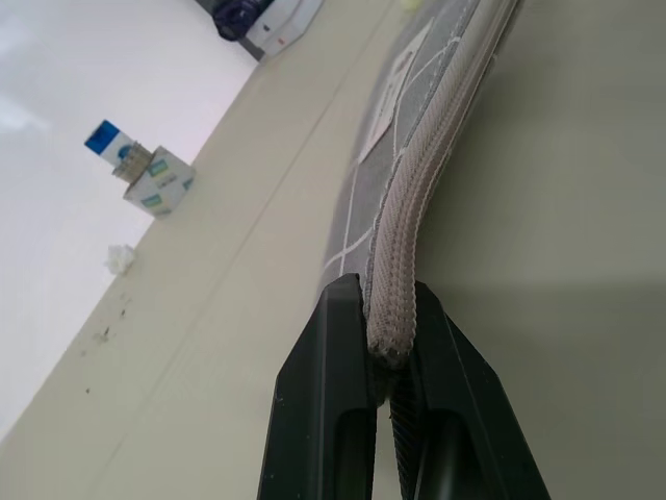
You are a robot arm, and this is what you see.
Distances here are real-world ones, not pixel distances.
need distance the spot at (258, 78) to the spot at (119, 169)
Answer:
They're about 9.5 inches apart.
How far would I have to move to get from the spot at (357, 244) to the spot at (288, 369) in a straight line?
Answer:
approx 2.5 inches
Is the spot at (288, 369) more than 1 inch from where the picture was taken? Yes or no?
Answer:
Yes
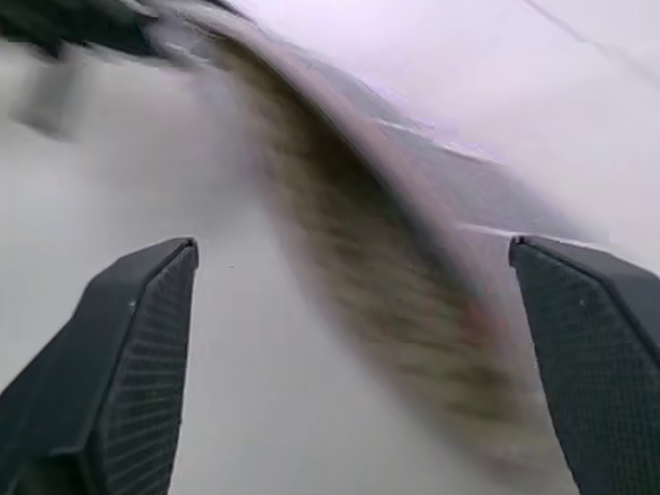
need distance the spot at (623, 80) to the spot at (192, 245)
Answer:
They're about 12.0 inches apart.
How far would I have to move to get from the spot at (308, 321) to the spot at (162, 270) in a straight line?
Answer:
approx 5.4 inches
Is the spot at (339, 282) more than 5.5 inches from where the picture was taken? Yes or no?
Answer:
Yes
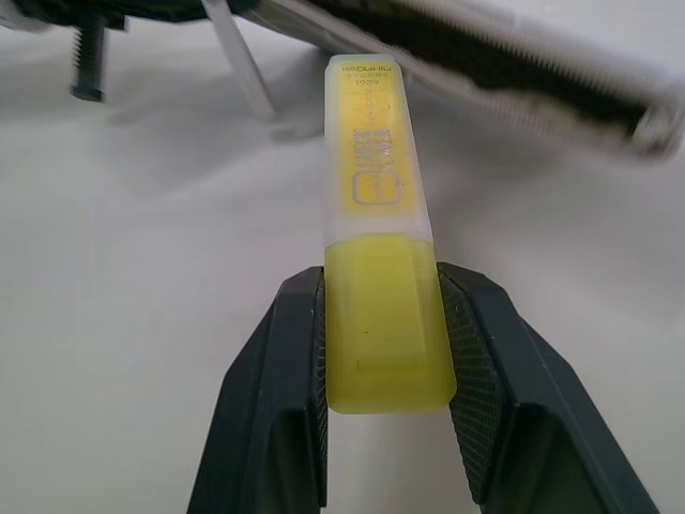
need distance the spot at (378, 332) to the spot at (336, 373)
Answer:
They're about 0.4 inches apart.
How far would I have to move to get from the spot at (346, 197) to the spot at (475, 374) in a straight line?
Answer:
approx 2.0 inches
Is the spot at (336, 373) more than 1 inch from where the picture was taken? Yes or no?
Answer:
Yes
